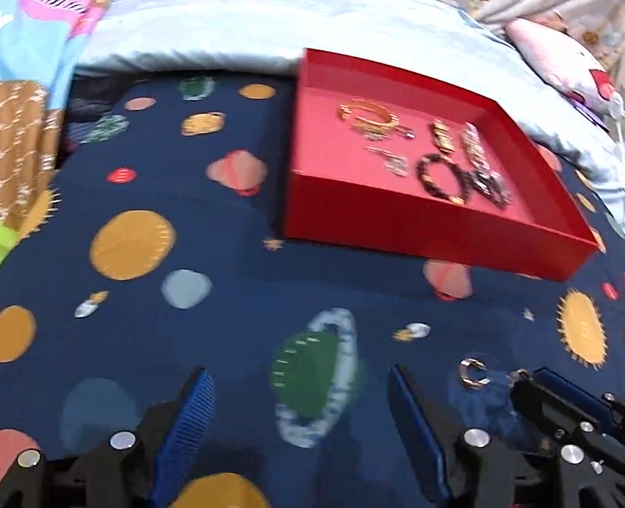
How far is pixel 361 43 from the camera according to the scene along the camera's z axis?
421mm

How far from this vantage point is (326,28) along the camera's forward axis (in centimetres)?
44.3

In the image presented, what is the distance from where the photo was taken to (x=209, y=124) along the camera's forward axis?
28.6 centimetres

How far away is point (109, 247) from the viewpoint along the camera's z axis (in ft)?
0.609

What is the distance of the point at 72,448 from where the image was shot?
11.1cm

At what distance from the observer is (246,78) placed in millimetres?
360

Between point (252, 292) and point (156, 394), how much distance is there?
0.075 m

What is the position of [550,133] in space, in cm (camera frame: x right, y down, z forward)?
(36.3, -19.0, 41.8)

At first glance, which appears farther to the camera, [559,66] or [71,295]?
[559,66]

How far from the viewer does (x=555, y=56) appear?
72.8cm

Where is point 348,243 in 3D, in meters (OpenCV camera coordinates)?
(0.023, -0.006, 0.215)

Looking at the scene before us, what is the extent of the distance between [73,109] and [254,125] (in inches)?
11.86

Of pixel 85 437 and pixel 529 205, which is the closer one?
pixel 85 437

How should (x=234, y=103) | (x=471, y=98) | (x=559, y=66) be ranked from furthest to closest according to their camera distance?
1. (x=559, y=66)
2. (x=471, y=98)
3. (x=234, y=103)

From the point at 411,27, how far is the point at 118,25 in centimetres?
58.0

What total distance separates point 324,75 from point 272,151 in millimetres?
147

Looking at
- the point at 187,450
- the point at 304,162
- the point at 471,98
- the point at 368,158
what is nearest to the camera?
the point at 187,450

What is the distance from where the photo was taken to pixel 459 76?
0.441 metres

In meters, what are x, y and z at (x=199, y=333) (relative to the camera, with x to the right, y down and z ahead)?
(-0.056, 0.039, 0.164)

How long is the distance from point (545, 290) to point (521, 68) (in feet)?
2.935

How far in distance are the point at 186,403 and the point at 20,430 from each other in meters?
0.115

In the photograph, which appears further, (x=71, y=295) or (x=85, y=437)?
(x=71, y=295)

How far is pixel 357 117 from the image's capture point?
327 mm
